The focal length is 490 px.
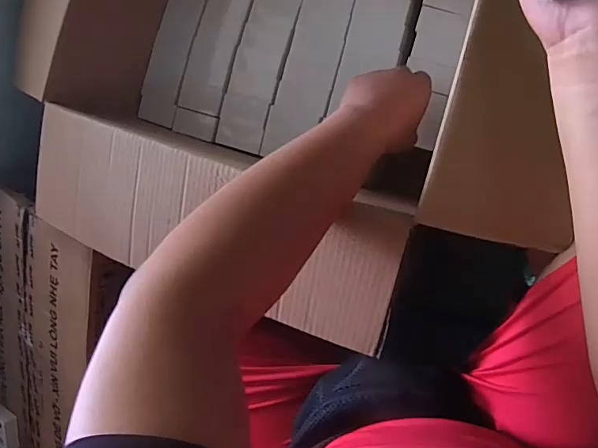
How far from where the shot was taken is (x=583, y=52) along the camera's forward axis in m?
0.22

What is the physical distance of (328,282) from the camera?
455 mm

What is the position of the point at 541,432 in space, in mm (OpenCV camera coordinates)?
(196, 186, 352)

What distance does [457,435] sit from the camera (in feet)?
1.19

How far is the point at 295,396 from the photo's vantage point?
0.56 m

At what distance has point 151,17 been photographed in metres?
0.68

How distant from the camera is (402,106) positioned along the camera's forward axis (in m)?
0.46

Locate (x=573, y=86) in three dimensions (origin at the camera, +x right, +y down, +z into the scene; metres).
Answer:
(0.149, -0.074, 0.228)

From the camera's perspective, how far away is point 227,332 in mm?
299

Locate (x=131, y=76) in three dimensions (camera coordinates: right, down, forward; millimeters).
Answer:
(-261, -212, 686)

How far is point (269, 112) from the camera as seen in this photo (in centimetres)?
64.3

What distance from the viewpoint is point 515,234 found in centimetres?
38.3
